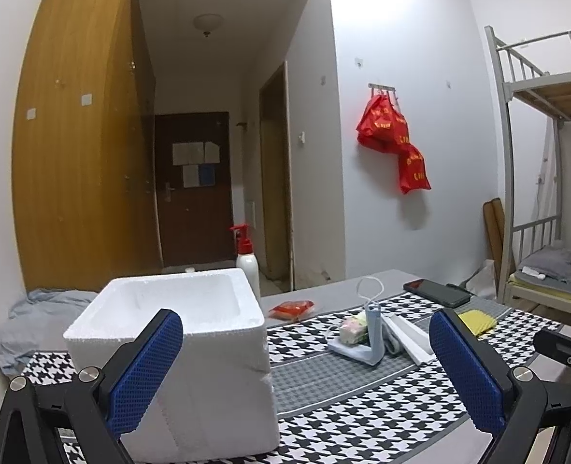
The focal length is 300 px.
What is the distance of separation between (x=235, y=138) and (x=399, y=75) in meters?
2.71

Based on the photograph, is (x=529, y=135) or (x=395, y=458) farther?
(x=529, y=135)

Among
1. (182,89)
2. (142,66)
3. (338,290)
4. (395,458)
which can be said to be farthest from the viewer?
(182,89)

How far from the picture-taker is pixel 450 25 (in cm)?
172.3

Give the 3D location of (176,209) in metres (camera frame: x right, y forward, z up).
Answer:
(-1.461, 3.777, 0.294)

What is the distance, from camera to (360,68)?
151.9 cm

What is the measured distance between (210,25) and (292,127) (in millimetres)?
1354

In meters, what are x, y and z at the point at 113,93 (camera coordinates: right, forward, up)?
(-1.014, 1.379, 0.787)

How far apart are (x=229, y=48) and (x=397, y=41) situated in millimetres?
2011

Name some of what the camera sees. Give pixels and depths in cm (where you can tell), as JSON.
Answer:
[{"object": "white foam box", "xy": [187, 351]}, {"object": "blue face mask", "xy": [373, 330], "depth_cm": 38.2}, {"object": "yellow sponge", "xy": [477, 319], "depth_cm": 43.7}]

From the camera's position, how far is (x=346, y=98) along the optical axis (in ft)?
4.97

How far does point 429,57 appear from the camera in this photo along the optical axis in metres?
1.68

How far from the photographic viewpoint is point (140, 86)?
229.9 centimetres

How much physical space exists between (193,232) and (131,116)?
82.80 inches

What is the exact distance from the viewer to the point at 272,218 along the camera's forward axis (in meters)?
3.04

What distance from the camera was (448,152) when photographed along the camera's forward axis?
1.82m

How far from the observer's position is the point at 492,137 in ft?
6.58

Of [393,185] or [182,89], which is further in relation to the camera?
[182,89]
